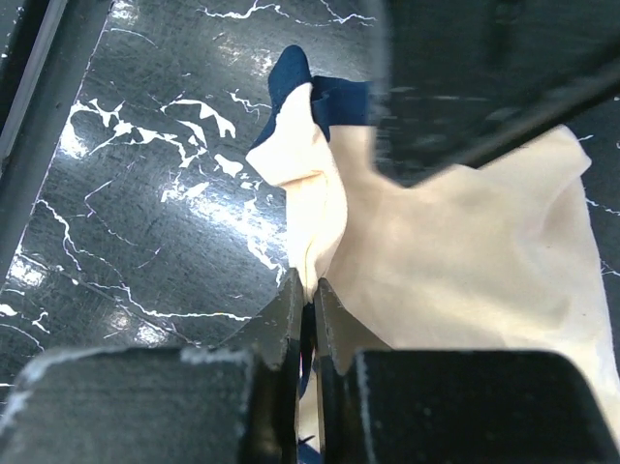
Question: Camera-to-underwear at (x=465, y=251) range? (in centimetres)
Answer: 15.5 centimeters

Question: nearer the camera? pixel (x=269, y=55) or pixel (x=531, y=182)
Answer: pixel (x=531, y=182)

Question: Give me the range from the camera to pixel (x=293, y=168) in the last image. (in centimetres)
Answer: 13.8 centimeters

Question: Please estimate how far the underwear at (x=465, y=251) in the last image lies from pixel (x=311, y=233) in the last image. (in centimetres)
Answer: 6.8 centimeters

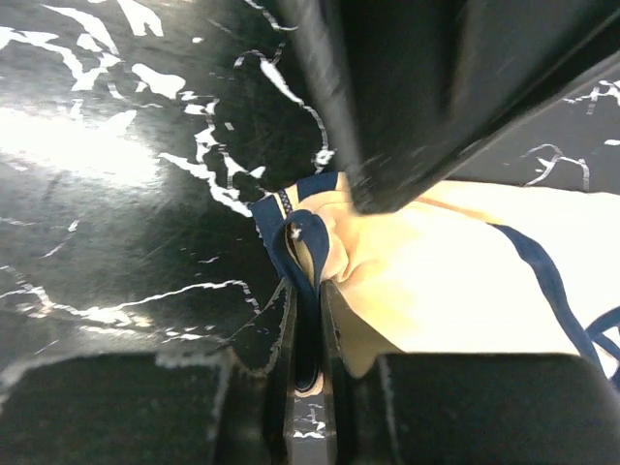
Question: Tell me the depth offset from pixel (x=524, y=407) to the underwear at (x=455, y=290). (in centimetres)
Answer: 13.8 centimeters

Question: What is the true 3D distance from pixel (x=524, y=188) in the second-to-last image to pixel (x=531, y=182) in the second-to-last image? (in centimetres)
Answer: 0.3 centimeters

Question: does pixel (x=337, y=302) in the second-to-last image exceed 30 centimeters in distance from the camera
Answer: no

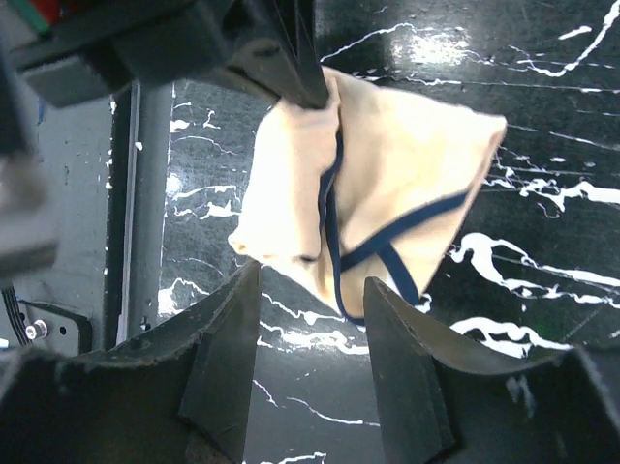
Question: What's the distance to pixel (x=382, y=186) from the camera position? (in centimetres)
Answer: 18.1 centimeters

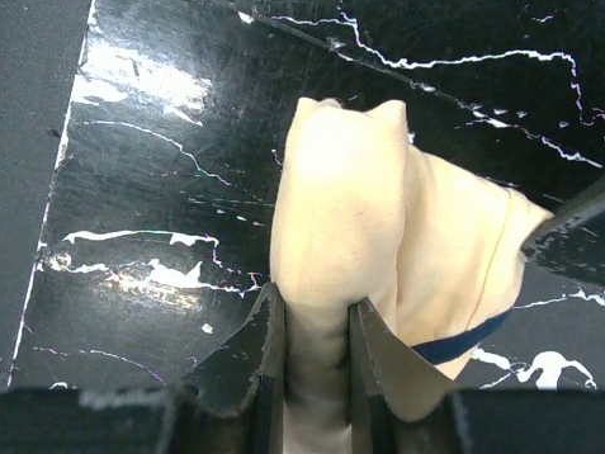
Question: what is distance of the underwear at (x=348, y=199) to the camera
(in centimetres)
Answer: 12.2 centimeters

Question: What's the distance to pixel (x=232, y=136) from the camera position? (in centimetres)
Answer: 14.3 centimeters

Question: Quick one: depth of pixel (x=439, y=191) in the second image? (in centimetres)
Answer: 15.9 centimeters

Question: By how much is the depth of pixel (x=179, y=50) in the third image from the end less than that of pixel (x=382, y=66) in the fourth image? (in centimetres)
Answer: 2.2 centimeters

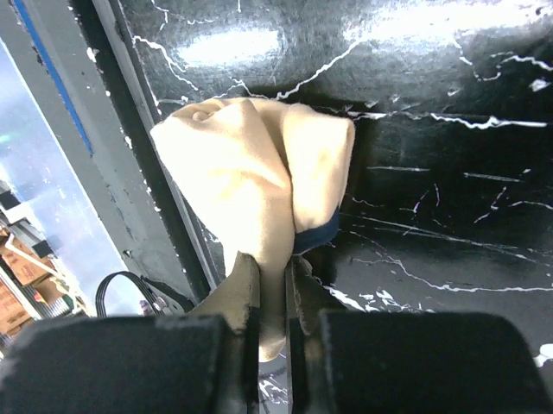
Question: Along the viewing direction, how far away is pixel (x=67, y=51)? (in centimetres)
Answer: 19.4 centimeters

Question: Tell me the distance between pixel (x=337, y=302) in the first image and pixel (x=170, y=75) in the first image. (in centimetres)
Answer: 14.3 centimeters

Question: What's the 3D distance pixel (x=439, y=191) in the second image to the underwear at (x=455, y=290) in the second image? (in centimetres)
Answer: 4.5 centimeters

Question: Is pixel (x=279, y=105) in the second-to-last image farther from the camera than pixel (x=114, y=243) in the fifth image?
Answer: no

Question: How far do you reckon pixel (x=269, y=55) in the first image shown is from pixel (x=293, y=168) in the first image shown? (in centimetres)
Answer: 7.2 centimeters

